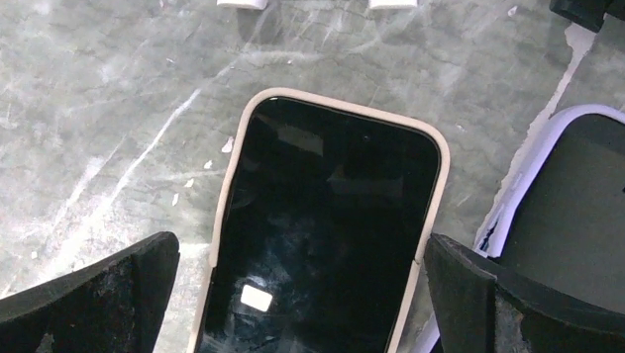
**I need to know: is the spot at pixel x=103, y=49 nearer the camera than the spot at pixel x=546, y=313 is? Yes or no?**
No.

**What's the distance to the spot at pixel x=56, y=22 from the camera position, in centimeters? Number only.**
17.1

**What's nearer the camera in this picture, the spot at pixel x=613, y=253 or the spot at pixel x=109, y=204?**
spot at pixel x=613, y=253

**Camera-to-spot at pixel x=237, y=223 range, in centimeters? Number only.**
16.4

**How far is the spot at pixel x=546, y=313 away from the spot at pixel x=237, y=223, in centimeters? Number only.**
11.4

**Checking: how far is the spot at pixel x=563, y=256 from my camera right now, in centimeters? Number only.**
14.7

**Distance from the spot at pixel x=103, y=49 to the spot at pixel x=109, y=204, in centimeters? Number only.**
6.1

